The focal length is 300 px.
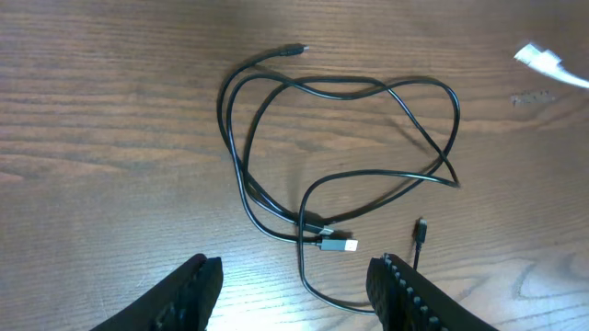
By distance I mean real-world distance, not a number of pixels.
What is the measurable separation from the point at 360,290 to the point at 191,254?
0.18 meters

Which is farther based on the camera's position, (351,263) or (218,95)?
(351,263)

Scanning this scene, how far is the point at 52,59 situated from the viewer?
25.6 centimetres

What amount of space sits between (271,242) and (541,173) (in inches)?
15.21

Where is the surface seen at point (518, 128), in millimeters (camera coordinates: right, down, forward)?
(301, -51, 401)

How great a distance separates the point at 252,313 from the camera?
296mm

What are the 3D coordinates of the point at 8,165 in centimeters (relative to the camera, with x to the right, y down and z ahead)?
(-23.9, -0.1, 24.5)

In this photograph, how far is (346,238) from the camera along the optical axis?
1.068 feet

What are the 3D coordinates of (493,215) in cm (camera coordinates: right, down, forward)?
(25.5, 6.5, 38.5)

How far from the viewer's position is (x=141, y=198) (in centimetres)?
27.2

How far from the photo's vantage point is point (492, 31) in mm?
395

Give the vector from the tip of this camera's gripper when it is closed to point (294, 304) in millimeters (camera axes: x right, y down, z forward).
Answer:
(-2, 110, 213)

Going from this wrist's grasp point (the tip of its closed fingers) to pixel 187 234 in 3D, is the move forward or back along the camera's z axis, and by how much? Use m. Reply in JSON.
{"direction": "forward", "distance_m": 0.187}

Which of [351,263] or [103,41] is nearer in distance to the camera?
[103,41]

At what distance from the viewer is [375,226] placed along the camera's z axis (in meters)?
0.34

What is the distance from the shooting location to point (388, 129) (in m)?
0.35

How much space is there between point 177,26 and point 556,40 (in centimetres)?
51.1

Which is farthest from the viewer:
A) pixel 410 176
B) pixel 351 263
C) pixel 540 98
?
pixel 540 98

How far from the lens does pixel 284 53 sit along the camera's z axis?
0.31 metres

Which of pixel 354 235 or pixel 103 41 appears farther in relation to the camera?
pixel 354 235

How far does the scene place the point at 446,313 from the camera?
6.0cm

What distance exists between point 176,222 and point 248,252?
76 mm

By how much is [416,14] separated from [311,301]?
0.36 metres

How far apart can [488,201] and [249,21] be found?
14.25 inches

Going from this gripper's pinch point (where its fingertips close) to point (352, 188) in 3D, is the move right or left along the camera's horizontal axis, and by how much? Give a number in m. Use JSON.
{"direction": "right", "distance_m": 0.062}

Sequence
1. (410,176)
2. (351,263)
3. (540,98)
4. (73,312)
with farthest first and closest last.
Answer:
(540,98), (410,176), (351,263), (73,312)

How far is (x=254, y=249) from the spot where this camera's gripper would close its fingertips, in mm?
214
